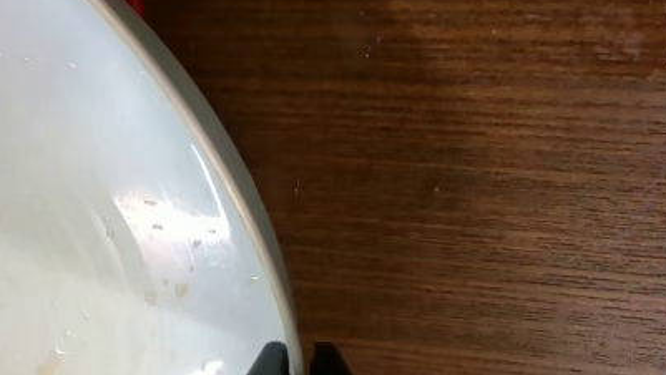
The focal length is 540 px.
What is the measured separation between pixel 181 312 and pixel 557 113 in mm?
85

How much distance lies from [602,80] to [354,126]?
0.05 metres

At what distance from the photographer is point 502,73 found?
108mm

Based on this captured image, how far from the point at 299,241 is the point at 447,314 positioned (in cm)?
3.9

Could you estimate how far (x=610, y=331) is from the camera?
127mm

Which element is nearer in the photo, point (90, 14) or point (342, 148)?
point (90, 14)

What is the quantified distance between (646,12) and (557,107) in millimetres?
23

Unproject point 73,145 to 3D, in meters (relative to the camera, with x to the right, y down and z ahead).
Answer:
(-0.050, -0.008, 0.101)

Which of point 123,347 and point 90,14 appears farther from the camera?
point 123,347

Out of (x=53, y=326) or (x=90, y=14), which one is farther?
(x=53, y=326)

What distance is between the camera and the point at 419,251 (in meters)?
0.12

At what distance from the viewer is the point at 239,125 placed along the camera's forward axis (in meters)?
0.12

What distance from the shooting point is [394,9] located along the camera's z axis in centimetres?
10.5

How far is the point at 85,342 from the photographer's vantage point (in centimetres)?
11.4

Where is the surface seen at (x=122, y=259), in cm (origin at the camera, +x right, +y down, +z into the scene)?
(-4.3, 1.5, 10.7)

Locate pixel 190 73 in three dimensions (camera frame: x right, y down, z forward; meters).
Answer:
(-0.031, -0.024, 0.113)

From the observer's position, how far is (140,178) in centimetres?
10.1

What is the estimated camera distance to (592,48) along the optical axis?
0.10 meters

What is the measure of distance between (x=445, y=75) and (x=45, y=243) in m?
0.09

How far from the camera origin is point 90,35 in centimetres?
9.3

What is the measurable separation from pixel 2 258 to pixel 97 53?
0.05 m
